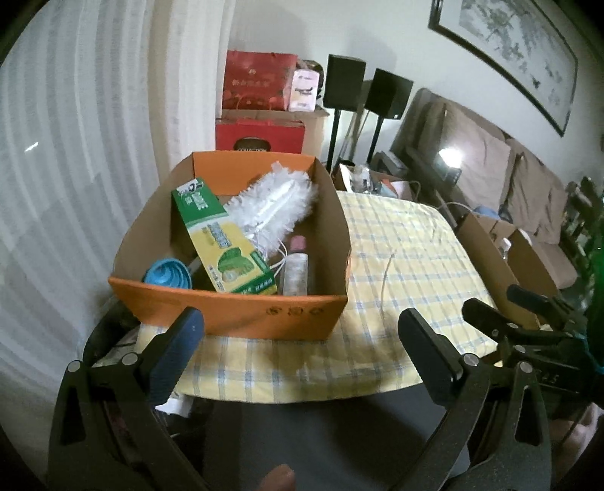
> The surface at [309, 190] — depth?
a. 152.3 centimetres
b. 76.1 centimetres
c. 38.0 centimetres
c
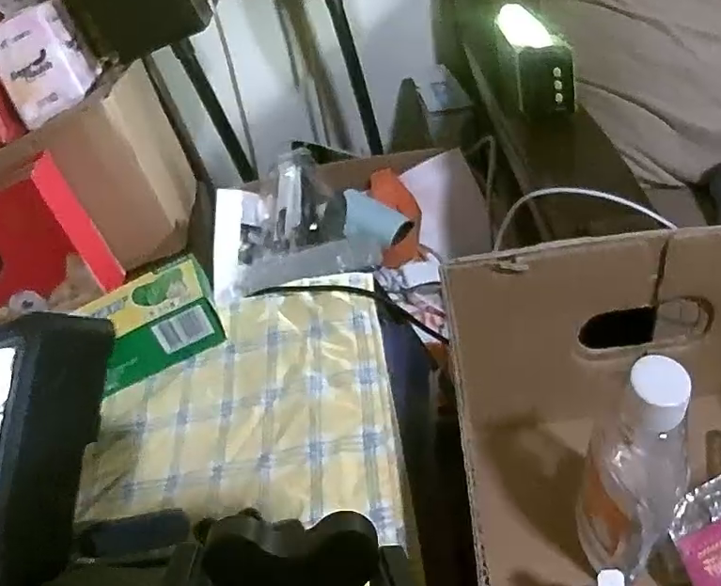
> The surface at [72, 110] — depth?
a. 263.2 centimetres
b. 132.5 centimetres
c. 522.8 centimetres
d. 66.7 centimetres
d
